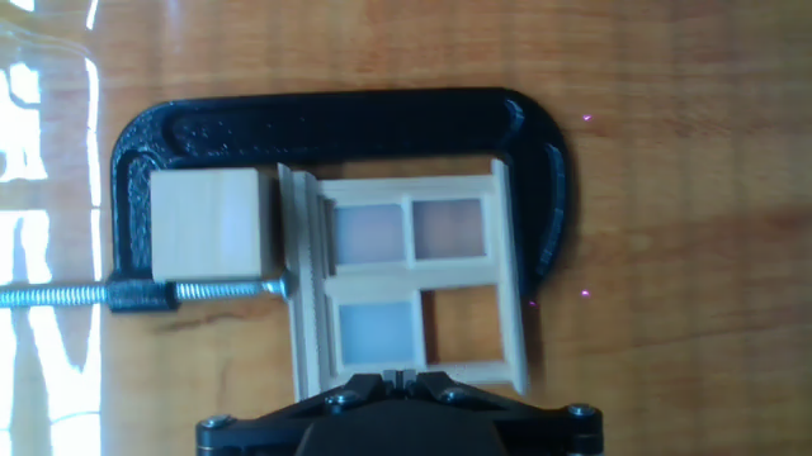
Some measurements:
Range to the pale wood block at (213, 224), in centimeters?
about 32.8 centimeters
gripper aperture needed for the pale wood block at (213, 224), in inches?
about 2.9 inches
